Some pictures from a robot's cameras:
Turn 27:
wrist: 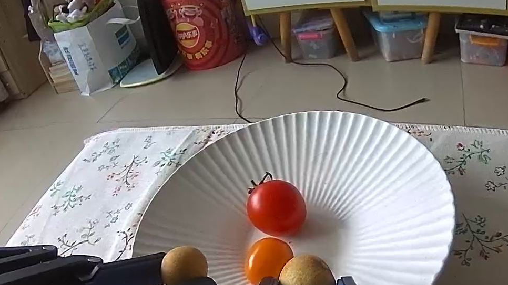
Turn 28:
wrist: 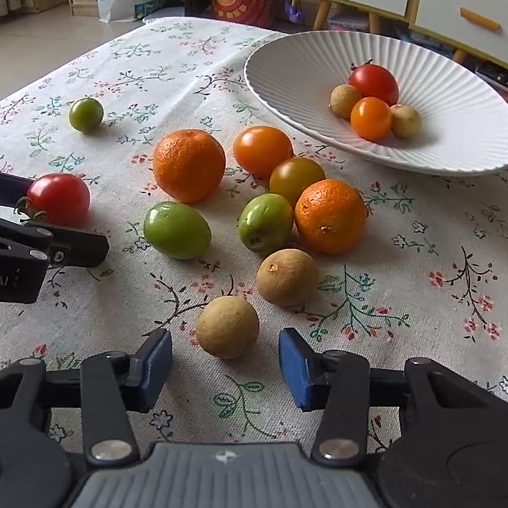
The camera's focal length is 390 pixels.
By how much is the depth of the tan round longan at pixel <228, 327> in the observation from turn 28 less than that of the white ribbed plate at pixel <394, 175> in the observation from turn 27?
4.4 inches
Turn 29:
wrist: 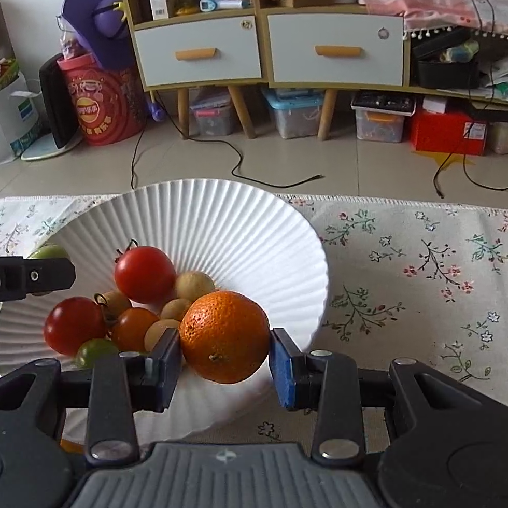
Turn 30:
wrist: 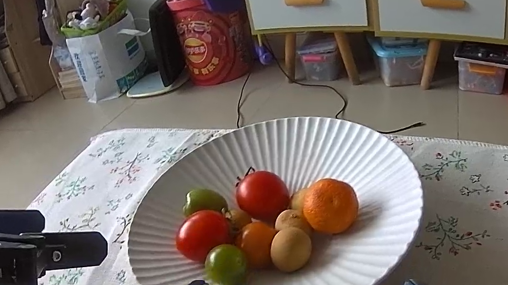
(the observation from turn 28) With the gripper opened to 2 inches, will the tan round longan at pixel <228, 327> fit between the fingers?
yes
